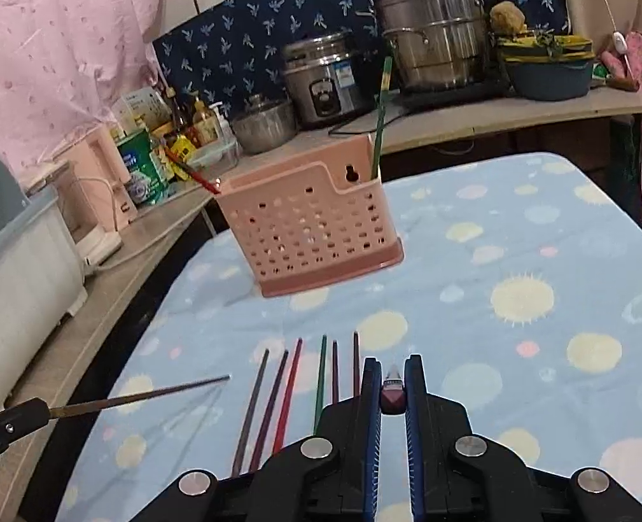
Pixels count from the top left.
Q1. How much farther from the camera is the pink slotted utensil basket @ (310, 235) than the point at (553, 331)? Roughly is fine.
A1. roughly 16 cm

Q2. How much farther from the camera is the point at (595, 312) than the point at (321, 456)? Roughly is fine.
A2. roughly 21 cm

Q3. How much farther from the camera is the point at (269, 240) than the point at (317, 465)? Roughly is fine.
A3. roughly 39 cm

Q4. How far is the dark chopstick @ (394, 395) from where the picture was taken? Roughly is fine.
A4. roughly 11 cm

